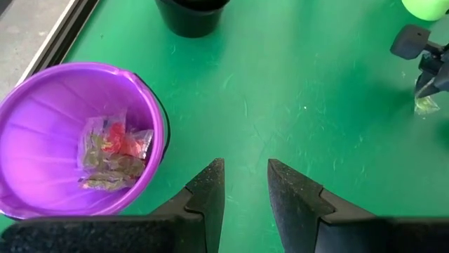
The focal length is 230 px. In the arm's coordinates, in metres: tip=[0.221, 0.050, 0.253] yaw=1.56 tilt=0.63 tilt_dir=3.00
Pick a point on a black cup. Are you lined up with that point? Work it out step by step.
Black cup: pixel (192, 23)
Going straight down, the gripper lands at: (217, 185)
Offset right in the picture ≈ -0.047 m
Offset up in the picture ≈ 0.249 m
Picture right, in the arm's axes = (cos(yaw), sin(yaw)) = (cos(1.56), sin(1.56)) = (0.011, 1.000)
Picture up, in the arm's axes = (-sin(yaw), cos(yaw)) = (-1.000, 0.011)
Move = offset right × picture right + offset up × picture up = -0.047 × (0.011, 1.000) + 0.249 × (-1.000, 0.011) = (-0.250, -0.044) m
New position = tip + move = (0.221, 0.050) + (-0.250, -0.044) = (-0.029, 0.006) m
Distance to move = √((-0.250)² + (-0.044)²) = 0.254 m
Lined up (within 0.02 m)? 0.254 ≥ 0.02, so no
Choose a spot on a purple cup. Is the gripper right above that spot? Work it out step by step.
Purple cup: pixel (80, 91)
Going straight down, the gripper lands at: (217, 185)
Offset right in the picture ≈ -0.172 m
Offset up in the picture ≈ 0.105 m
Picture right, in the arm's axes = (cos(yaw), sin(yaw)) = (cos(1.56), sin(1.56)) = (0.011, 1.000)
Picture up, in the arm's axes = (-sin(yaw), cos(yaw)) = (-1.000, 0.011)
Move = offset right × picture right + offset up × picture up = -0.172 × (0.011, 1.000) + 0.105 × (-1.000, 0.011) = (-0.107, -0.171) m
New position = tip + move = (0.221, 0.050) + (-0.107, -0.171) = (0.114, -0.121) m
Distance to move = √((-0.107)² + (-0.171)²) = 0.202 m
Lined up (within 0.02 m)? 0.202 ≥ 0.02, so no
